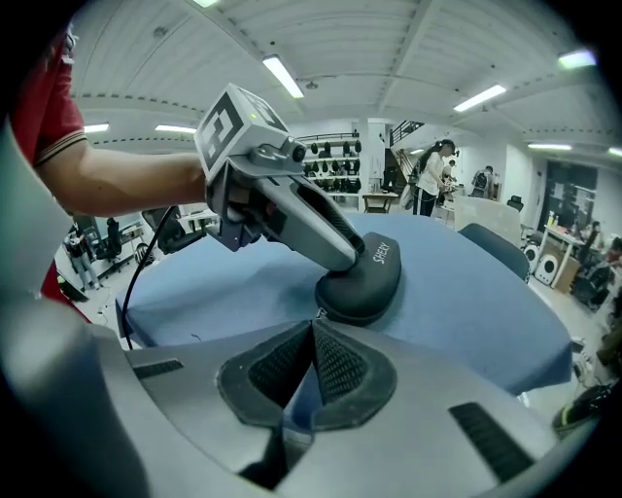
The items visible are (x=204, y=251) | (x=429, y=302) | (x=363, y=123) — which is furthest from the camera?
(x=363, y=123)

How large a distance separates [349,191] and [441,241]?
140.01 inches

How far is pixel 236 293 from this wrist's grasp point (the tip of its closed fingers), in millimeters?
162

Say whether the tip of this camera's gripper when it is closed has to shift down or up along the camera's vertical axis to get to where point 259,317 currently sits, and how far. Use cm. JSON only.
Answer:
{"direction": "down", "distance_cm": 3.8}

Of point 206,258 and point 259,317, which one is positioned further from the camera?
point 206,258

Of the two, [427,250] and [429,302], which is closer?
[429,302]

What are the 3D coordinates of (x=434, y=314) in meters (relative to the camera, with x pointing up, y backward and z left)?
(-0.086, -0.147, -0.156)

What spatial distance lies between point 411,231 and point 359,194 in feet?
11.493

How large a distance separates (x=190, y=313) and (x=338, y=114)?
4953 mm

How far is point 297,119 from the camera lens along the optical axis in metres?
3.524

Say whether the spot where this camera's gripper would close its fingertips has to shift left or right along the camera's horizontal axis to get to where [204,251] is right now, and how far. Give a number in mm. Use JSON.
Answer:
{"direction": "left", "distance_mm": 300}

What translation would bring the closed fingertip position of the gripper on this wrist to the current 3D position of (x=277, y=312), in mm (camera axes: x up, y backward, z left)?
(-33, -74, 41)

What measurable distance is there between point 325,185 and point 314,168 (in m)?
0.497

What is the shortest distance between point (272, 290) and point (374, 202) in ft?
11.471

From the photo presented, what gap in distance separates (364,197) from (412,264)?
9.178 feet

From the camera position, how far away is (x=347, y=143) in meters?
2.988

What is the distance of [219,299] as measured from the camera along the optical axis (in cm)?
20.3

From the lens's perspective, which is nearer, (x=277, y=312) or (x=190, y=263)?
(x=277, y=312)

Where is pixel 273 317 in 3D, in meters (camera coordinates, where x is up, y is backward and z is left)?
(-0.089, -0.174, 0.051)

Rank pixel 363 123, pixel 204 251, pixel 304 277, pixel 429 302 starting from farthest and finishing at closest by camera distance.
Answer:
pixel 363 123 → pixel 204 251 → pixel 304 277 → pixel 429 302

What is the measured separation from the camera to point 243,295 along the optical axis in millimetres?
212

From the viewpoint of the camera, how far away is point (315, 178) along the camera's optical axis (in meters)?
3.535

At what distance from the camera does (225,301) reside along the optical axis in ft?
0.657

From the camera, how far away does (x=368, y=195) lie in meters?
2.668

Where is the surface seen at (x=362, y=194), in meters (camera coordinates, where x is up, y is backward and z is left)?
(1.363, -3.510, -1.255)

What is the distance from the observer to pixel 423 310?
0.514ft

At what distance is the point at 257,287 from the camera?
0.748 ft
